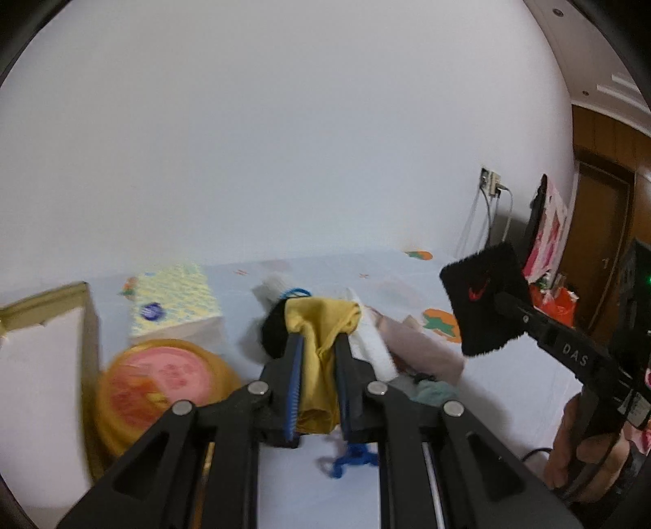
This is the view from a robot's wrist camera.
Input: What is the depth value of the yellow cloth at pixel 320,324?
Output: 12.0 cm.
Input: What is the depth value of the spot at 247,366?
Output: 20.6 cm.
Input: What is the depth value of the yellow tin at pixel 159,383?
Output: 11.4 cm.
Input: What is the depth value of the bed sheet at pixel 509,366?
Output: 23.2 cm.
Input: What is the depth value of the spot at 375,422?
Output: 6.9 cm.
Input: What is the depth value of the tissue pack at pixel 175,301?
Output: 19.2 cm.
